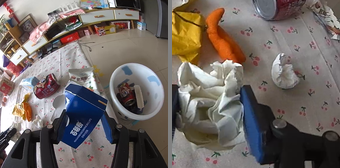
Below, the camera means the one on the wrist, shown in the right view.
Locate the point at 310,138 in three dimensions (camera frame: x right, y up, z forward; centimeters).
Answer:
(2.7, -2.7, 8.3)

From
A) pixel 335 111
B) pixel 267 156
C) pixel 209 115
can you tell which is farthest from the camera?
pixel 335 111

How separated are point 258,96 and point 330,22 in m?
0.238

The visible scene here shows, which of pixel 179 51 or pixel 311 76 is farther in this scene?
pixel 311 76

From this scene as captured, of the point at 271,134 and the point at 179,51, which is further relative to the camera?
the point at 179,51

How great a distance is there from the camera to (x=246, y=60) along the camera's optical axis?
0.217m

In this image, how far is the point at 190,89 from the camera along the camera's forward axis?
0.107 meters

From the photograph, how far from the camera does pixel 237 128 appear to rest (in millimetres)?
108

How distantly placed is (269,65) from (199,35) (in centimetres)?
9.4

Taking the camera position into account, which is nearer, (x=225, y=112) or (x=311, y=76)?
(x=225, y=112)

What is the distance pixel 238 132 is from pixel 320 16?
30.2 centimetres

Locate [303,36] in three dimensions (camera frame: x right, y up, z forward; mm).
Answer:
(77, 70, 275)

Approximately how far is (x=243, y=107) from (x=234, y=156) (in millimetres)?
86

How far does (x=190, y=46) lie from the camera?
0.578ft

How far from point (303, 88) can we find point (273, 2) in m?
0.119

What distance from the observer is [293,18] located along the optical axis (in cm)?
28.3

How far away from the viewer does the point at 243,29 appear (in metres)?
0.233

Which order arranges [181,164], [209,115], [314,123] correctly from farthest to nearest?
[314,123], [181,164], [209,115]

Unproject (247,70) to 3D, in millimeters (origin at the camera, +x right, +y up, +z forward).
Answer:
(-10, 16, 212)

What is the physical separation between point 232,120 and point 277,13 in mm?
175

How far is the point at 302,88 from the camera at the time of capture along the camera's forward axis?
23.6cm

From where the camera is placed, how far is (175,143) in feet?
0.497

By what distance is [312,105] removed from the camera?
233 mm
